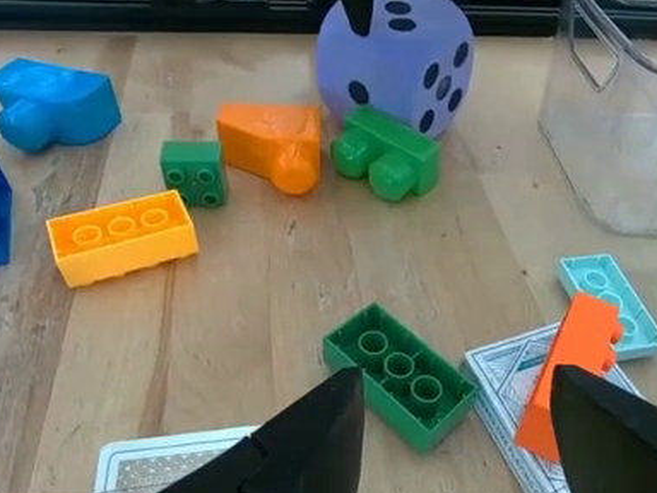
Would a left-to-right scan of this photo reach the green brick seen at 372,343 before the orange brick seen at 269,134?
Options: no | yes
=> no
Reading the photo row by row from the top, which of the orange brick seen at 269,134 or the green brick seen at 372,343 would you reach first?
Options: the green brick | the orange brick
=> the orange brick
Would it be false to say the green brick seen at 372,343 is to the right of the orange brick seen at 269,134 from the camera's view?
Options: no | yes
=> no
